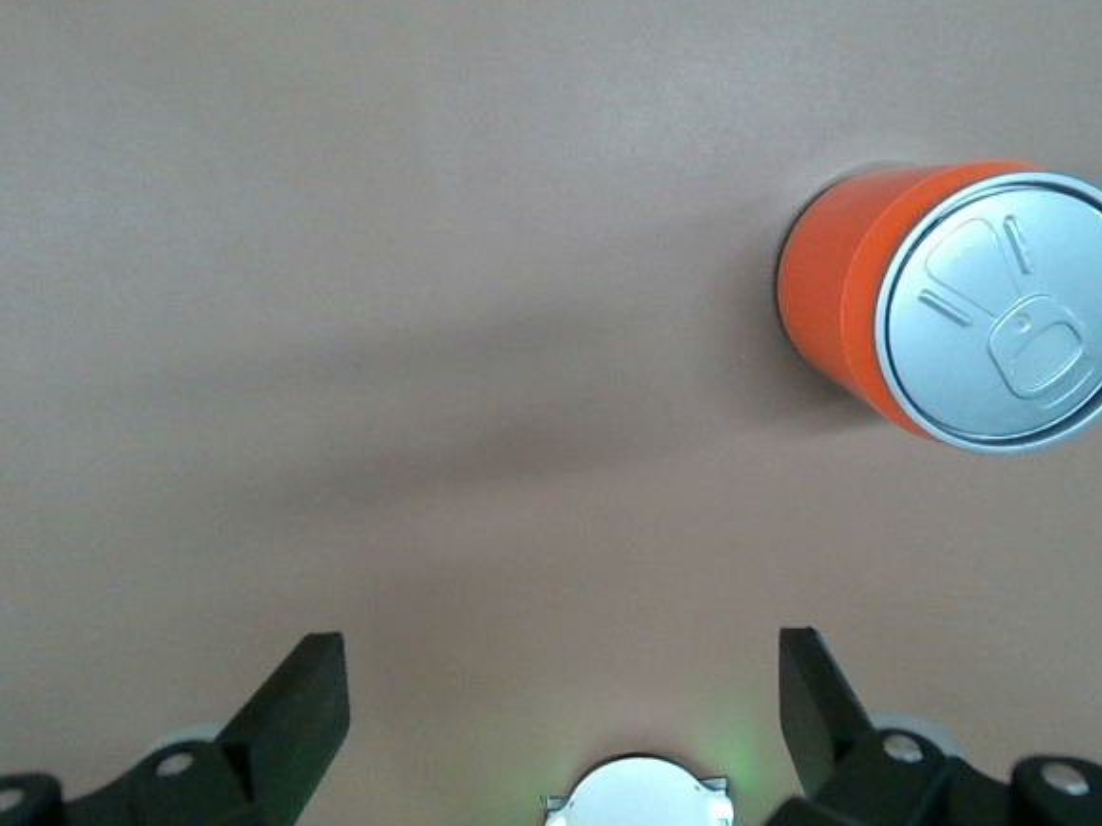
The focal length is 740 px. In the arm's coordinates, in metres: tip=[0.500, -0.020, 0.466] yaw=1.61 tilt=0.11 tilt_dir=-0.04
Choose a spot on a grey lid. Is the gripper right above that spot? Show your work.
Grey lid: at (1019, 293)
Where the gripper would land: (599, 322)
Offset right in the image ~ 0.247 m
Offset up in the image ~ 0.043 m
Image right, in the arm's axes = (cos(yaw), sin(yaw)) = (cos(1.61), sin(1.61)) = (-0.039, 0.999)
Image up, in the arm's axes = (-sin(yaw), cos(yaw)) = (-0.999, -0.039)
Move = offset right * image right + offset up * image up = 0.247 * (-0.039, 0.999) + 0.043 * (-0.999, -0.039) = (-0.053, 0.245) m
Target = tip + move = (0.500, -0.020) + (-0.053, 0.245) = (0.447, 0.225) m
Length of the move = sqrt((-0.053)**2 + 0.245**2) = 0.251 m
Lined up (within 0.02 m)? 0.251 >= 0.02, so no
